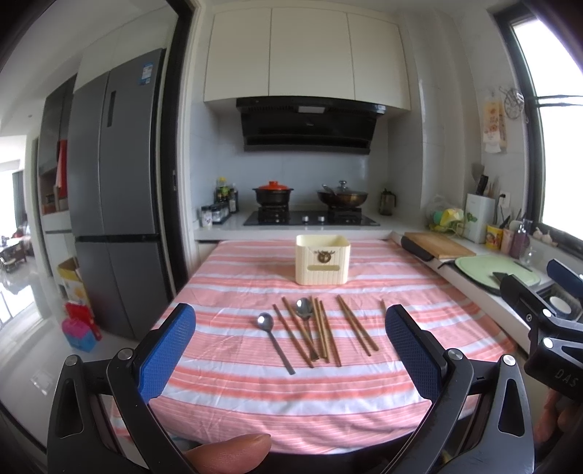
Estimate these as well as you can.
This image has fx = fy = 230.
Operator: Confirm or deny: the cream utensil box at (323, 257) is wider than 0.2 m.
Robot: No
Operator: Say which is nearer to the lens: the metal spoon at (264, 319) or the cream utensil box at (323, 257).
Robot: Of the metal spoon at (264, 319) and the cream utensil box at (323, 257), the one in front from the camera's view is the metal spoon.
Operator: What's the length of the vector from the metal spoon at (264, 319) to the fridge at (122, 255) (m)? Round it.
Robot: The fridge at (122, 255) lies at a distance from the metal spoon at (264, 319) of about 1.09 m.
